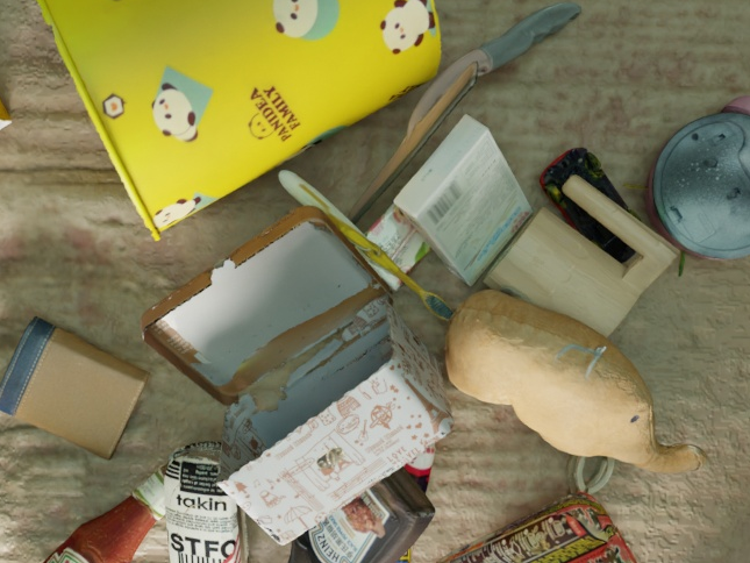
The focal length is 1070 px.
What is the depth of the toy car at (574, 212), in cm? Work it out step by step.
Edges: (556, 157), (630, 260)
Physical span ≈ 10.7 cm
Span in the image = √((630 - 556)² + (260 - 157)²) = 127 px
Depth = focal length × physical span / span in the image = 1070 × 10.7 / 127 = 90.1 cm
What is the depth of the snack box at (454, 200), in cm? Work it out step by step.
Edges: (504, 155), (430, 244)
Physical span ≈ 9.2 cm
Span in the image = √((504 - 430)² + (244 - 155)²) = 116 px
Depth = focal length × physical span / span in the image = 1070 × 9.2 / 116 = 84.9 cm
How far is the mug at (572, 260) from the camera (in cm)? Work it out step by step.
Edges: (580, 176), (492, 288)
Physical span ≈ 11.5 cm
Span in the image = √((580 - 492)² + (288 - 176)²) = 142 px
Depth = focal length × physical span / span in the image = 1070 × 11.5 / 142 = 86.7 cm
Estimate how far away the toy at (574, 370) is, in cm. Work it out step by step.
Edges: (453, 313), (703, 463)
Physical span ≈ 22.8 cm
Span in the image = √((703 - 453)² + (463 - 313)²) = 292 px
Depth = focal length × physical span / span in the image = 1070 × 22.8 / 292 = 83.5 cm
